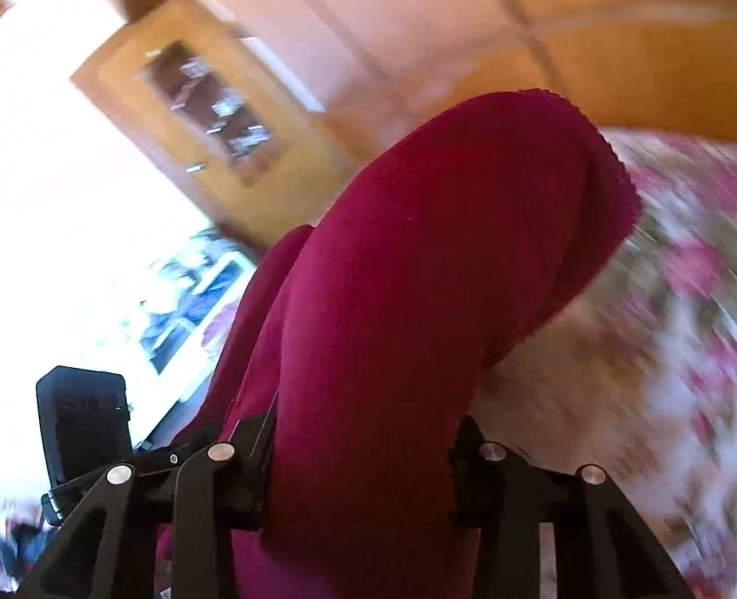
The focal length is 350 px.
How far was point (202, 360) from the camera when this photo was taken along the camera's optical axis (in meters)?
1.898

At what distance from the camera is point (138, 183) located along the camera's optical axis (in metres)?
1.757

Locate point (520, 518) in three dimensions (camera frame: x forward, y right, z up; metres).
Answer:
(0.059, 0.033, -0.047)

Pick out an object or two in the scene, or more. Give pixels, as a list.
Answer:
- glass door [205,108]
- bedspread [694,346]

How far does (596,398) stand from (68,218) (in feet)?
8.245

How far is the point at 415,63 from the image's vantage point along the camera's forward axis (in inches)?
20.47

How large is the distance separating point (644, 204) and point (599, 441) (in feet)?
0.699

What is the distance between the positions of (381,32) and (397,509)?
0.678 meters

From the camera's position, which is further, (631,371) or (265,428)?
(631,371)

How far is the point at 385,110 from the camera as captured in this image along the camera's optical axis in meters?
0.723

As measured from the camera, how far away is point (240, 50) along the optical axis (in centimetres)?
175.4

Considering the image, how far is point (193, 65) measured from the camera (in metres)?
1.667

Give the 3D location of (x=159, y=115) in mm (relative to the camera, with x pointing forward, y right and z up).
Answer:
(1694, -1310, 1173)

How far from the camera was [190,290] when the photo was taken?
1.846 m

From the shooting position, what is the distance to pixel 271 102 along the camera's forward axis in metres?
1.990

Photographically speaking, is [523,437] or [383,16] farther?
[383,16]

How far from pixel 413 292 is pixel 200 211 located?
2295 mm
